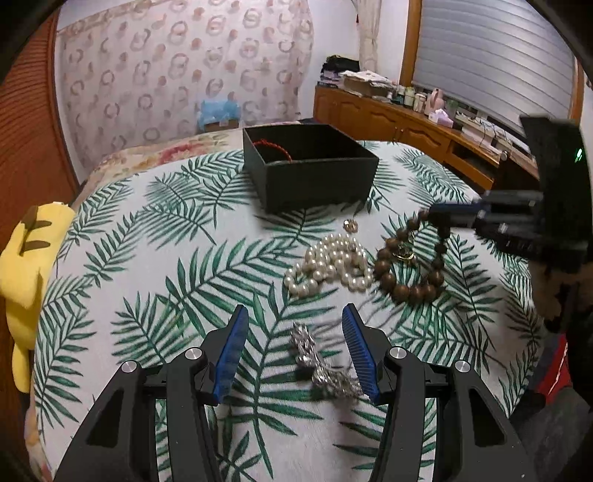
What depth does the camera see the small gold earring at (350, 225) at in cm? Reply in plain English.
About 22.1 centimeters.

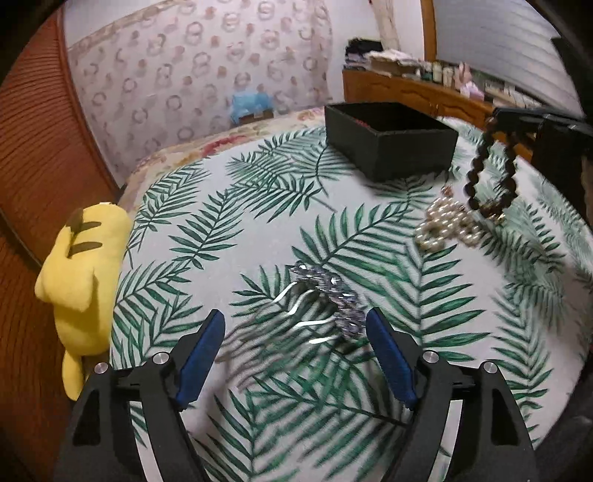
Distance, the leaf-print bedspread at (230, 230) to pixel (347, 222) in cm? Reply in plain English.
Roughly 10.4 centimeters in a straight line.

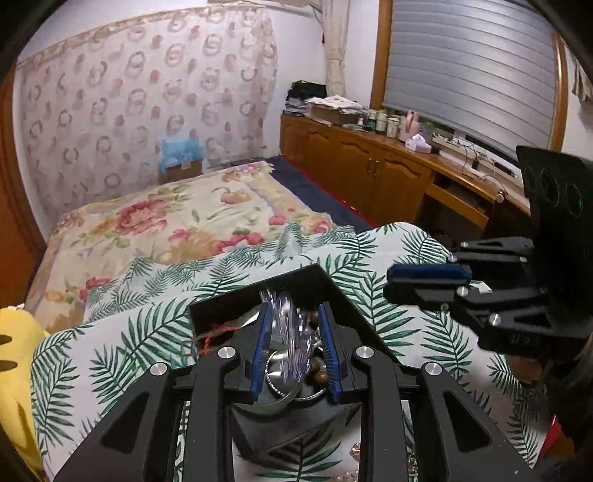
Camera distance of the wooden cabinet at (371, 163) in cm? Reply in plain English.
It's about 134.8 centimeters away.

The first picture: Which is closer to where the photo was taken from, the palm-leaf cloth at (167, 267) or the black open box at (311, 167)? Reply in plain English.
The palm-leaf cloth, I think.

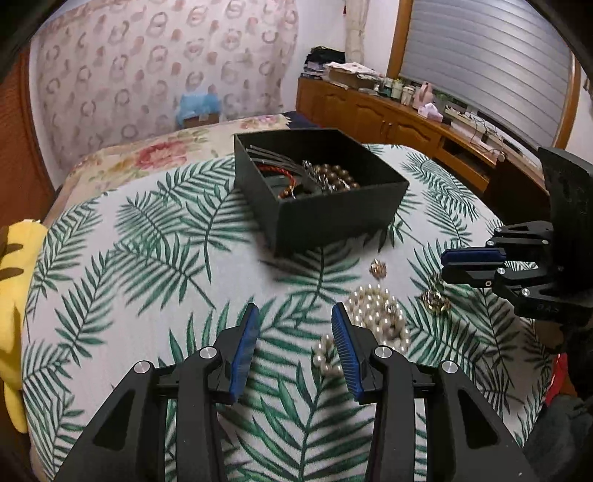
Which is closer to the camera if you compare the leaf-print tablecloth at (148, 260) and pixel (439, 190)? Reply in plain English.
It looks like the leaf-print tablecloth at (148, 260) is nearer.

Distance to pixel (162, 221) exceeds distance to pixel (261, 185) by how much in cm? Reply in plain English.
Estimated 3.5 centimeters.

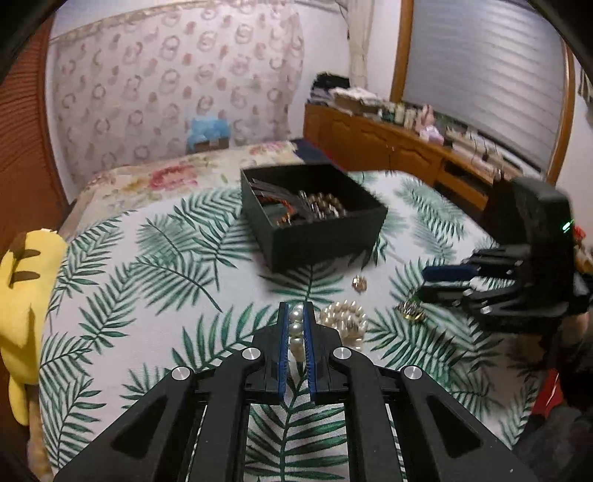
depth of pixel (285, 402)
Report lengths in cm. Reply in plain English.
That's 13.3 centimeters.

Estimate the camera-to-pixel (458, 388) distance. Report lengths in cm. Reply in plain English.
13.7 centimeters.

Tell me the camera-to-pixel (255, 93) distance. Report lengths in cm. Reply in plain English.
Somewhere near 167.7 centimeters.

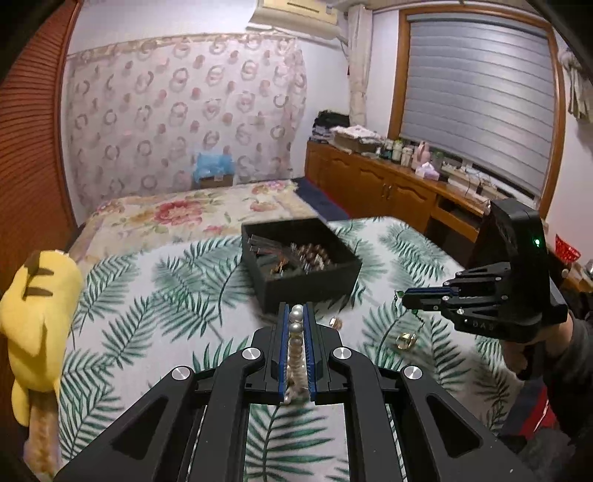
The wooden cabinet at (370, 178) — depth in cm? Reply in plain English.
Looks like 160.9 centimeters.

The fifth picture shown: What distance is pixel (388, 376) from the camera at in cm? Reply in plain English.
Depth: 6.9 centimeters.

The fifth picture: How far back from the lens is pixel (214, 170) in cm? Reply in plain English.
It's roughly 105.8 centimeters from the lens.

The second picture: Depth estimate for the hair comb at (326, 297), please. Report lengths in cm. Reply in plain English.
Roughly 14.7 centimeters from the viewpoint.

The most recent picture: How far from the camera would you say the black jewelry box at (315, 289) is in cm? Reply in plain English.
Around 27.0 centimeters.

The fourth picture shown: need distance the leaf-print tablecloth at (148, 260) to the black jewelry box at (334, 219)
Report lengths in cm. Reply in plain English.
About 15.7 centimeters, straight-line.

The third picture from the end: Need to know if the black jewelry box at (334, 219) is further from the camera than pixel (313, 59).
No

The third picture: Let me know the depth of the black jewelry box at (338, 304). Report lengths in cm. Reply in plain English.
20.0 centimeters, roughly.

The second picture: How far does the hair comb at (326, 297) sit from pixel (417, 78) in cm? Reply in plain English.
Estimated: 192.6 centimeters.

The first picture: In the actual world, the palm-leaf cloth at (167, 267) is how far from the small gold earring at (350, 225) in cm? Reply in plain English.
Around 17.7 centimeters, point to point.

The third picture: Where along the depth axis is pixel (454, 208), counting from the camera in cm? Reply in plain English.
Its depth is about 98.5 centimeters.

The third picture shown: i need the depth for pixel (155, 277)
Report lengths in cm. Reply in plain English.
It's 57.7 centimeters away.

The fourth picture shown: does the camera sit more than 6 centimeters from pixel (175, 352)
Yes

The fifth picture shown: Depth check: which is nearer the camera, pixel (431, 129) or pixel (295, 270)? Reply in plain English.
Closer: pixel (295, 270)

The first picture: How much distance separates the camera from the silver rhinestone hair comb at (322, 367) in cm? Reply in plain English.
Approximately 12.3 centimeters.

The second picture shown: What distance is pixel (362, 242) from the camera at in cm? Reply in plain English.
Pixel (362, 242) sits about 17.4 centimeters away.

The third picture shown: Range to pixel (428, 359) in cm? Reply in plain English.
Maybe 20.0 centimeters.

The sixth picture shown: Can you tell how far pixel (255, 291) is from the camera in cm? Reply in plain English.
29.5 centimeters from the camera.

